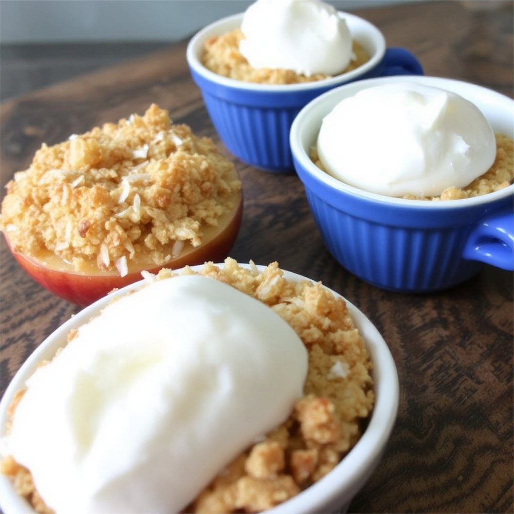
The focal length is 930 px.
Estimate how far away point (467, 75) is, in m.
0.513
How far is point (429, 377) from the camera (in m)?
0.344
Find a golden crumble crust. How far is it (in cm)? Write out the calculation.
Position in the image: (243, 71)
Endpoints: (201, 59), (365, 62)
Size in pixels = √((365 − 201)² + (62 − 59)²) = 164 px
Real size ≈ 7.6 cm
Distance from the camera = focal length × real size / size in pixels = 930 × 7.6 / 164 = 43.1 cm
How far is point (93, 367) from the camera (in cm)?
26.8
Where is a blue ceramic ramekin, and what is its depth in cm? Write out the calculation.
Position in the image: (278, 105)
Endpoints: (211, 118), (410, 54)
Size in pixels = √((410 − 211)² + (118 − 54)²) = 209 px
Real size ≈ 9.7 cm
Distance from the camera = focal length × real size / size in pixels = 930 × 9.7 / 209 = 43.2 cm
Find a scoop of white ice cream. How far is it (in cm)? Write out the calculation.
Position in the image: (406, 140)
Endpoints: (318, 138), (494, 142)
Size in pixels = √((494 − 318)² + (142 − 138)²) = 176 px
Real size ≈ 6.7 cm
Distance from the camera = focal length × real size / size in pixels = 930 × 6.7 / 176 = 35.4 cm
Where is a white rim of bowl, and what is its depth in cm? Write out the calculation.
Position in the image: (235, 21)
Endpoints: (187, 58), (384, 50)
Size in pixels = √((384 − 187)² + (58 − 50)²) = 197 px
Real size ≈ 9.5 cm
Distance from the camera = focal length × real size / size in pixels = 930 × 9.5 / 197 = 44.8 cm
